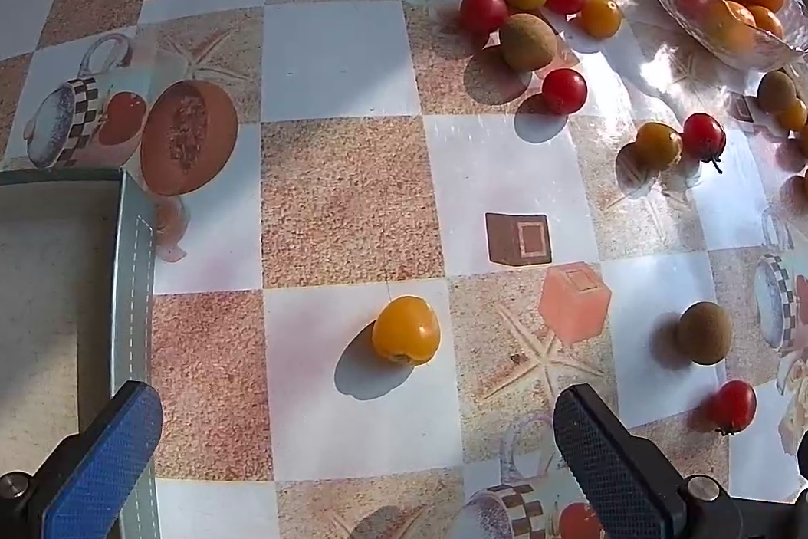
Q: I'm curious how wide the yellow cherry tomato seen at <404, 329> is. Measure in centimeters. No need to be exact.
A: 2 centimeters
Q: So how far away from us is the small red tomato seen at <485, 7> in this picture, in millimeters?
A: 181 millimeters
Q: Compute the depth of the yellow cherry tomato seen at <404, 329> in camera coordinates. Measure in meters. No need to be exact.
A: 0.14 meters
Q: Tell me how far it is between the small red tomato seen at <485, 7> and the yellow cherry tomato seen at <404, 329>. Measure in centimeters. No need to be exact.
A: 14 centimeters
